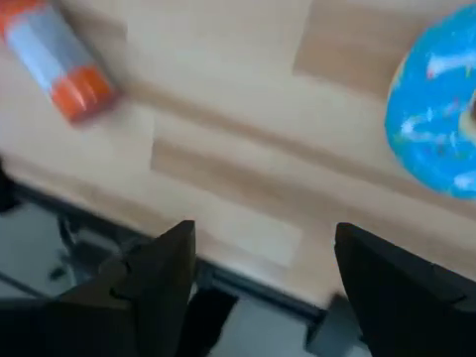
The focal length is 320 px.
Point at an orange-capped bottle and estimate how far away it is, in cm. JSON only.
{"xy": [34, 30], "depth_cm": 17.2}
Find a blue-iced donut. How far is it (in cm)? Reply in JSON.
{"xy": [470, 112], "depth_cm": 13.1}
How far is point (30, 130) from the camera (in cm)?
24.0
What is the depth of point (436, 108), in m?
0.130
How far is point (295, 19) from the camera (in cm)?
15.8
